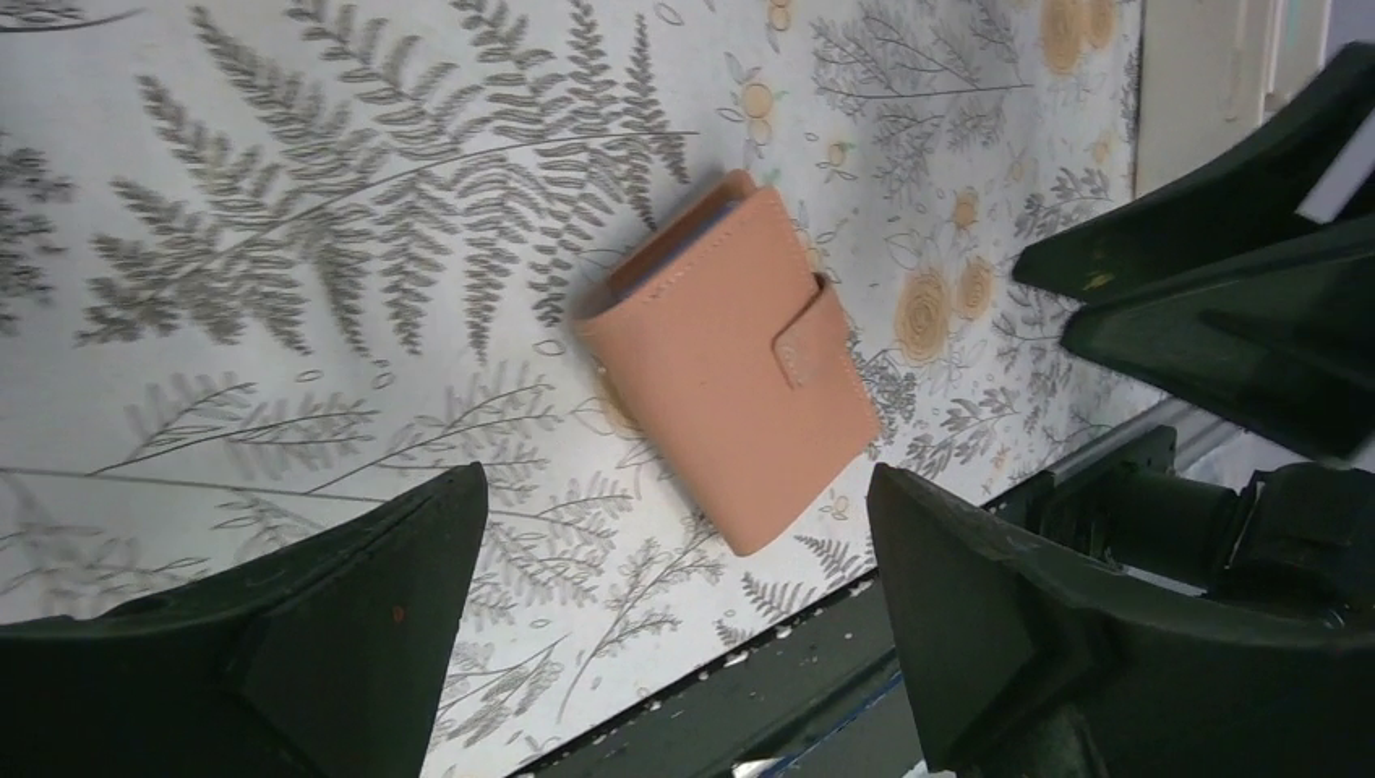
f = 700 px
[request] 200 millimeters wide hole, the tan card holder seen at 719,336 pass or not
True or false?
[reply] True
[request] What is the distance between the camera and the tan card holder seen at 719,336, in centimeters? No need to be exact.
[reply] In camera coordinates, the tan card holder seen at 719,336 has a depth of 21 centimeters.
